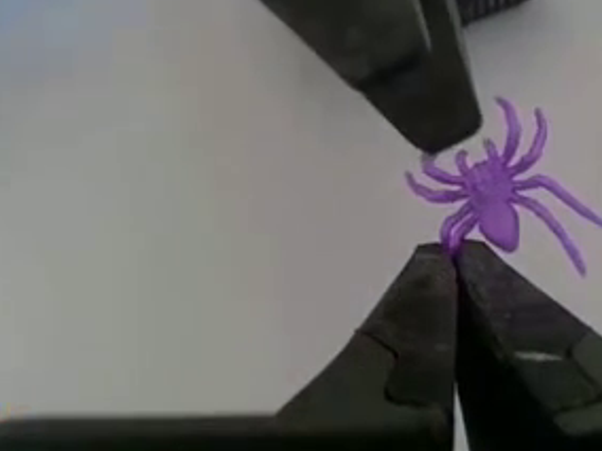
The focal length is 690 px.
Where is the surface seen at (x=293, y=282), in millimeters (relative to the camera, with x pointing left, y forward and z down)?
(3, 357, 29)

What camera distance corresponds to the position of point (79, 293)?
1.282ft

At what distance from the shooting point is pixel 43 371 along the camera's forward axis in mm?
371

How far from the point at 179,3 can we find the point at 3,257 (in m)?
0.216

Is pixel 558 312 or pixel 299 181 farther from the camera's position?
pixel 299 181

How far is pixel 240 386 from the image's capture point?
33.5 centimetres

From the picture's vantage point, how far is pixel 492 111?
38.0 centimetres

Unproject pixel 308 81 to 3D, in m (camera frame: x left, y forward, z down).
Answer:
(-0.006, 0.429, -0.091)

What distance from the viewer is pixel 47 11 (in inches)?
21.52

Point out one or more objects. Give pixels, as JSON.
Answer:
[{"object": "small purple spider", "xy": [505, 191]}]

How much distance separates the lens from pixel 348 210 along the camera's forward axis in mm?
370

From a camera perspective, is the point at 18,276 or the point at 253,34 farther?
the point at 253,34

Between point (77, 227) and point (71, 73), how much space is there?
13.9 cm

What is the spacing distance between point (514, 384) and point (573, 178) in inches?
11.85

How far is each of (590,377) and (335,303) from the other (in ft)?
0.922

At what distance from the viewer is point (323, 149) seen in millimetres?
398

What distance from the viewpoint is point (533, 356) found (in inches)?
2.68

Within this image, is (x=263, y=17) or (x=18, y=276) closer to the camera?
(x=18, y=276)
